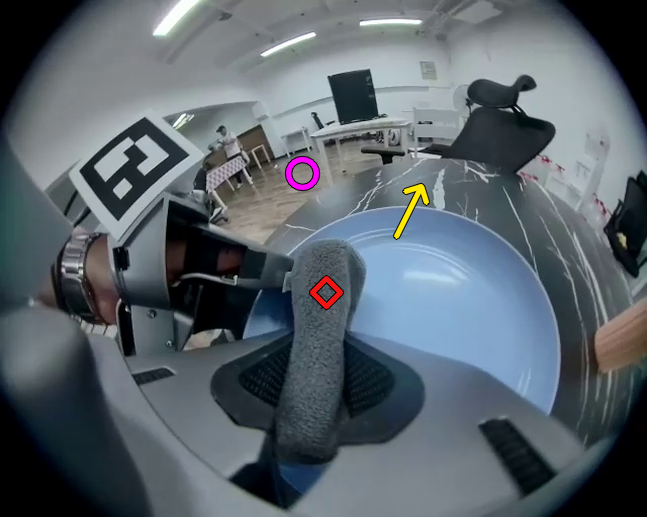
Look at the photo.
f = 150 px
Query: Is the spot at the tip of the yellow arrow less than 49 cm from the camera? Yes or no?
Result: Yes.
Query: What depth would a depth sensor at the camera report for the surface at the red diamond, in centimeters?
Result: 9.7
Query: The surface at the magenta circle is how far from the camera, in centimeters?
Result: 286.3
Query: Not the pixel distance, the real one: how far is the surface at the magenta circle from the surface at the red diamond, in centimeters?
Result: 327.8
